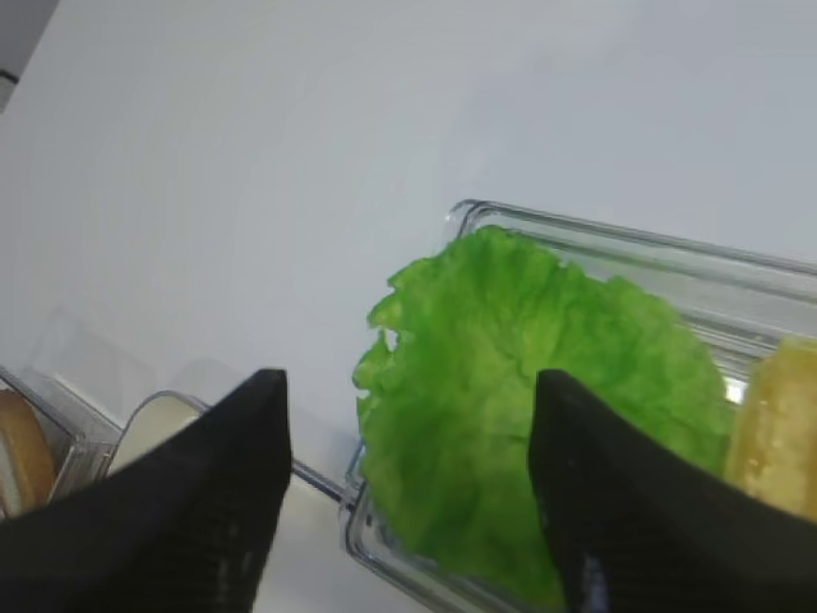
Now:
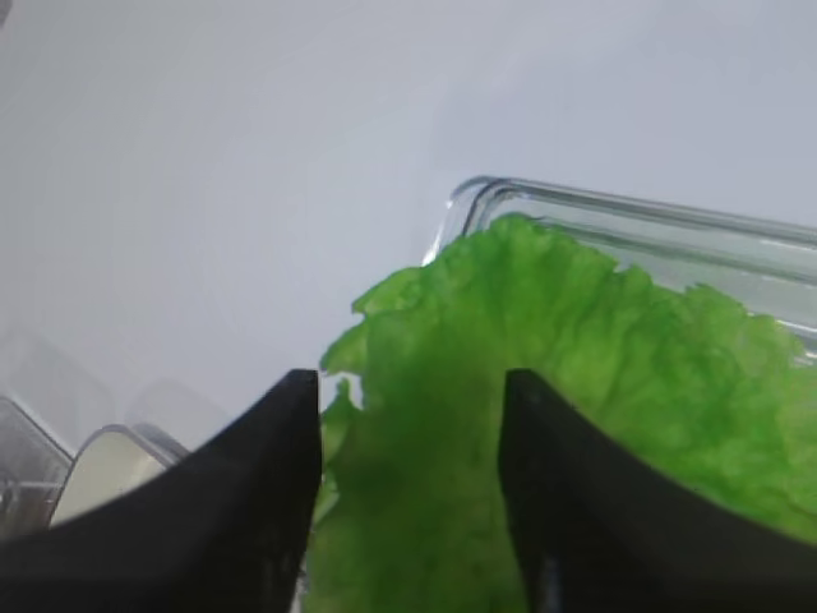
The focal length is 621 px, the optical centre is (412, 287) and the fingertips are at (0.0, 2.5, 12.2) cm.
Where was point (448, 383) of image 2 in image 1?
[452, 331]
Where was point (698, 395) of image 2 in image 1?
[614, 348]
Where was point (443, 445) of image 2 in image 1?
[449, 371]
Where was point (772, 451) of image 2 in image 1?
[661, 384]
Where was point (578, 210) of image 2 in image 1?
[535, 223]
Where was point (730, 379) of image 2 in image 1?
[635, 338]
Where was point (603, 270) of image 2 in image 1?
[551, 264]
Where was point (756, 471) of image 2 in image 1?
[651, 397]
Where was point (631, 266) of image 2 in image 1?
[570, 262]
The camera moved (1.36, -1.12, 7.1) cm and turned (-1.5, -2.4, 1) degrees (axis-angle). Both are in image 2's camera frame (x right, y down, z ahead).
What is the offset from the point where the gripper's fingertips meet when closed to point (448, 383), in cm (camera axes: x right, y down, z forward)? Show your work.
Same point in image 1: (452, 331)
Lens distortion: small
With the camera's turn undone = (452, 331) rotated by (1.5, 2.4, -1) degrees = (479, 314)
Parallax in y = 314 − 383 = -69 px
Pixels from centre = 314 − 287 = 27 px
Depth = (focal length × move down − pixels from centre × move ahead) / parallax = (621 × (-1.12) − 27 × 7.1) / (-69) = (-695.52 − 191.7) / (-69) = -887.22 / (-69) = 12.9 cm
Right of the camera = (x − centre x) × depth / focal length = (448 − 412) × 12.9 / 621 = 0.7 cm
Down from the camera = (y − centre y) × depth / focal length = (383 − 287) × 12.9 / 621 = 2.0 cm
Offset = (right, down, depth) − fingertips = (0.7, 2.0, 12.9) − (0.0, 2.5, 12.2) = (0.7, -0.5, 0.7) cm
Between the fingers? maybe
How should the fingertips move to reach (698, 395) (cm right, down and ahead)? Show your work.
Same point in image 1: (614, 348)
Lens distortion: small
With the camera's turn undone = (614, 348) rotated by (1.5, 2.4, -1) degrees = (644, 329)
Parallax in y = 329 − 395 = -66 px
Pixels from centre = 329 − 287 = 42 px
Depth = (focal length × move down − pixels from centre × move ahead) / parallax = (621 × (-1.12) − 42 × 7.1) / (-66) = (-695.52 − 298.2) / (-66) = -993.72 / (-66) = 15.1 cm
Right of the camera = (x − centre x) × depth / focal length = (698 − 412) × 15.1 / 621 = 7.0 cm
Down from the camera = (y − centre y) × depth / focal length = (395 − 287) × 15.1 / 621 = 2.6 cm
Offset = (right, down, depth) − fingertips = (7.0, 2.6, 15.1) − (0.0, 2.5, 12.2) = (7.0, 0.1, 2.9) cm
Between the fingers? no
